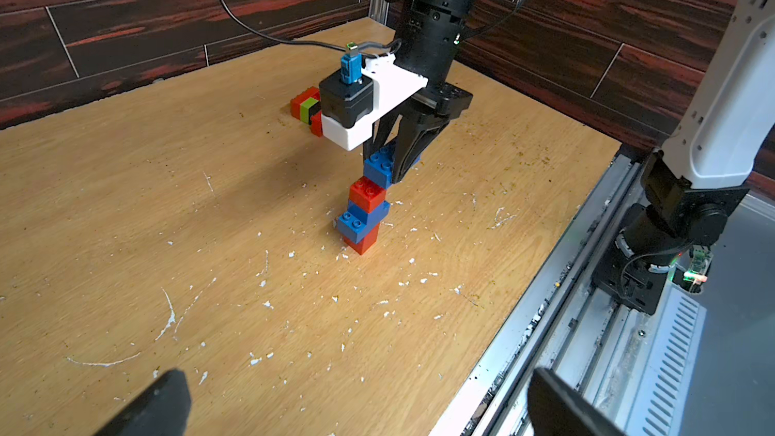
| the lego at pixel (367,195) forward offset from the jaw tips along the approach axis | 27.1 centimetres |
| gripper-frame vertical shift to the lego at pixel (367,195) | Down by 9.1 centimetres |
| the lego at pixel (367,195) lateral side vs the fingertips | Right |
